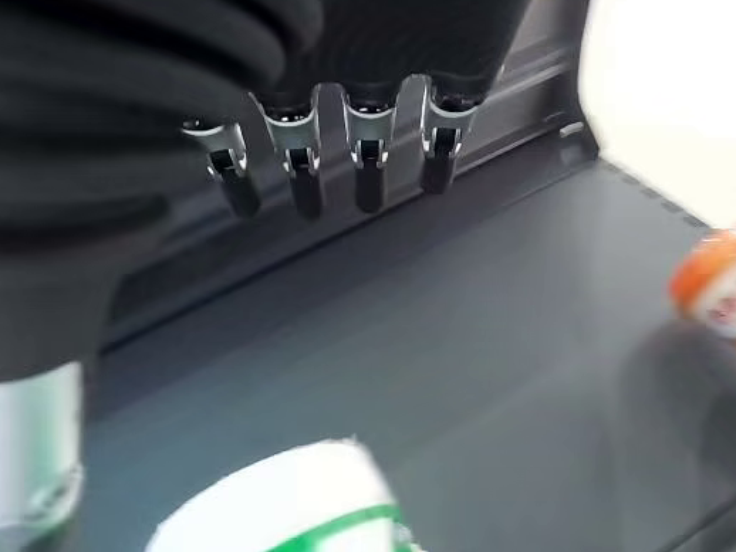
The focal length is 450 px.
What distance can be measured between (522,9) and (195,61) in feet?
0.158

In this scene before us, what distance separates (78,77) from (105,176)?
1.5 cm

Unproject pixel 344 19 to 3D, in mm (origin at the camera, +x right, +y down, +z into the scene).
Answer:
(-3, -37, 65)

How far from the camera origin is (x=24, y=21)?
1.62 inches

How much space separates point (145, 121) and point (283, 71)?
0.86 inches

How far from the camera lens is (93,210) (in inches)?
2.64

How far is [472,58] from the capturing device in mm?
75

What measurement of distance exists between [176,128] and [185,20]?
16 mm

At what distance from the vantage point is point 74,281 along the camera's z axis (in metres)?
0.076

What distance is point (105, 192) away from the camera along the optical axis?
61mm

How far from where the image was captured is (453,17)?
0.220 ft

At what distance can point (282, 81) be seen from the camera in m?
0.078

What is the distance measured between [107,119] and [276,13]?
0.079 ft

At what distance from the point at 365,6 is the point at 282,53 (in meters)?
0.014

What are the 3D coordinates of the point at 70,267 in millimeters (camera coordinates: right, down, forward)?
(-48, -1, 72)

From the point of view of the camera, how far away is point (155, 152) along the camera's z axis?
61 mm

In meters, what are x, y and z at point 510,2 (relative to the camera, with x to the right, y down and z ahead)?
(0.021, -0.039, 0.065)

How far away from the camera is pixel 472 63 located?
0.248 ft
